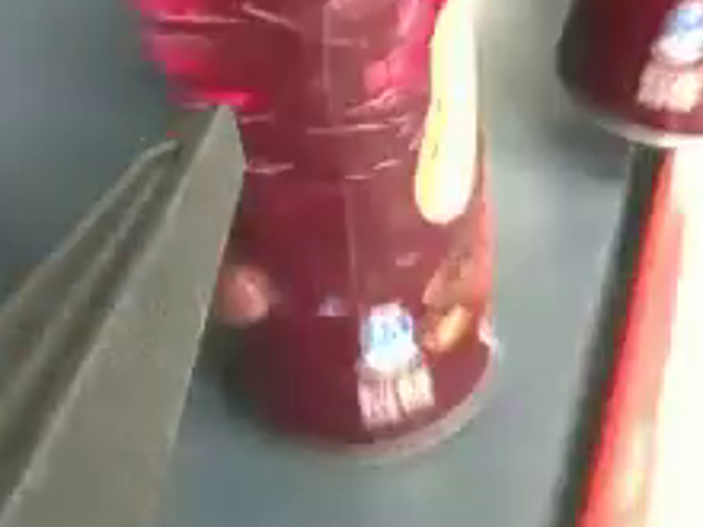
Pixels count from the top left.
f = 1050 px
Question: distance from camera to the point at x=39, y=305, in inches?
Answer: 3.9 inches.

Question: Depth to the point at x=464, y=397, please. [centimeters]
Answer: 26.2 centimeters.

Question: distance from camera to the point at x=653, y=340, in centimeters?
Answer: 28.4 centimeters.

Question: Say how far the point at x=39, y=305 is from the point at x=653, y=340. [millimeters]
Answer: 216 millimeters.

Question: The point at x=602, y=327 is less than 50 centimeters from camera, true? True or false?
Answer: True.

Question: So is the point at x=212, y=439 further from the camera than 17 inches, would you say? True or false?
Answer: False.

